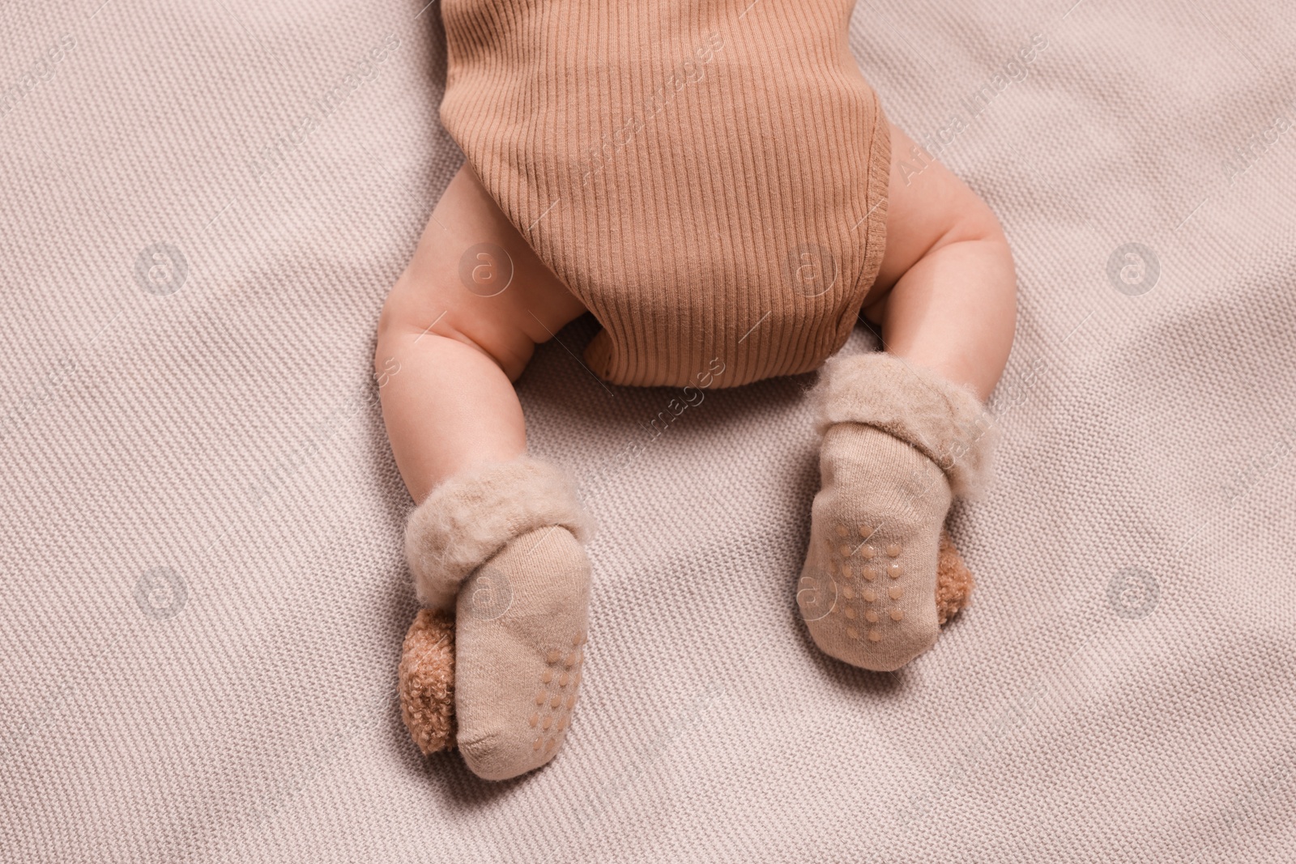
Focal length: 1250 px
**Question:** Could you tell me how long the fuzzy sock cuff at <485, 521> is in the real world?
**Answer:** Around 5.7 centimetres, longest side.

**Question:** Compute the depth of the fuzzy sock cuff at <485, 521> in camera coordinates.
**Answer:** It's about 38.8 centimetres away.

